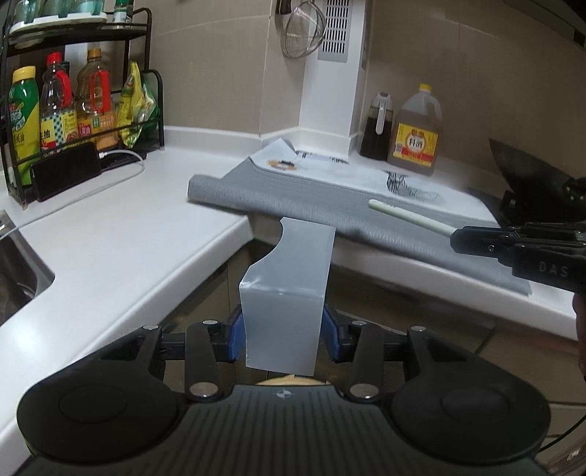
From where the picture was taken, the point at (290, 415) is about 51 millimetres away.
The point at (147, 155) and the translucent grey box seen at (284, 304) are 643 millimetres apart.
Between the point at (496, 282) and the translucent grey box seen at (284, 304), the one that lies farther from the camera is the point at (496, 282).
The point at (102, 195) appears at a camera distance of 389 millimetres.
